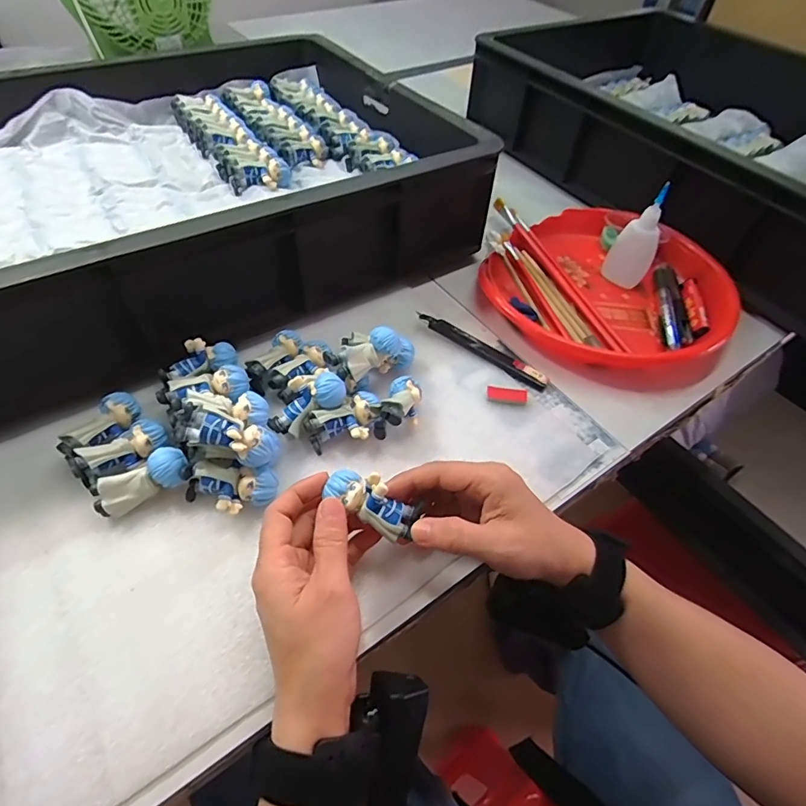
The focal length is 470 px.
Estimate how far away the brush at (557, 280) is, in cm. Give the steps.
Opposite edges: (494, 202), (619, 352)
Real size parallel to the image plane ~ 21.4 cm
Apparent size = sqrt((619 - 494)**2 + (352 - 202)**2) = 195 px
Depth = focal length * real size / apparent size = 470 * 21.4 / 195 = 51.6 cm
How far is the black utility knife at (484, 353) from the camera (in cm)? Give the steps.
Opposite edges: (419, 312), (546, 387)
Real size parallel to the image plane ~ 13.8 cm
Apparent size = sqrt((546 - 419)**2 + (387 - 312)**2) = 147 px
Depth = focal length * real size / apparent size = 470 * 13.8 / 147 = 44.1 cm
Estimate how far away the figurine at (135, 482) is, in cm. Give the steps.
Opposite edges: (93, 505), (187, 458)
Real size parallel to the image plane ~ 7.2 cm
Apparent size = sqrt((187 - 93)**2 + (505 - 458)**2) = 105 px
Depth = focal length * real size / apparent size = 470 * 7.2 / 105 = 32.2 cm
